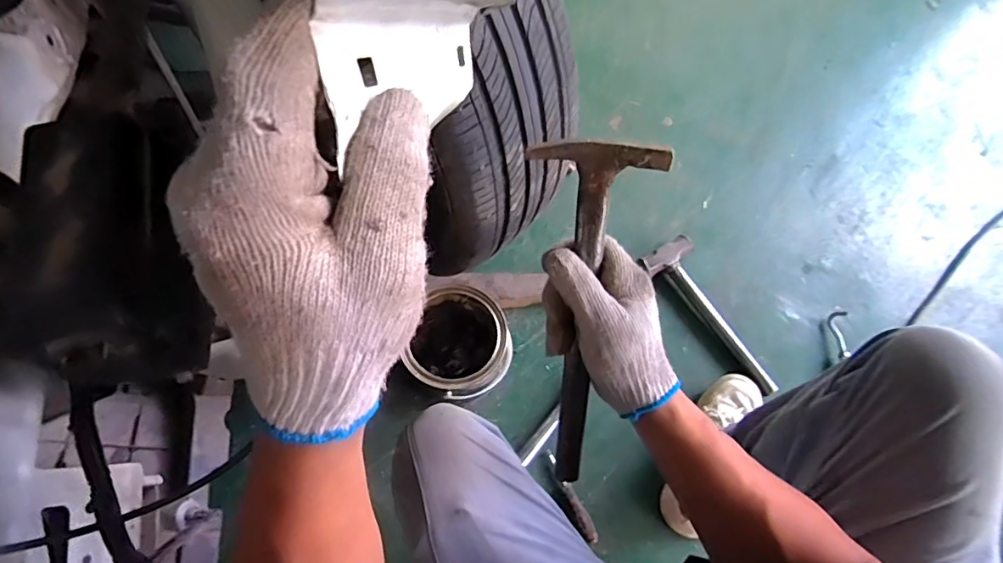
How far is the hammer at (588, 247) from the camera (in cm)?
40.8
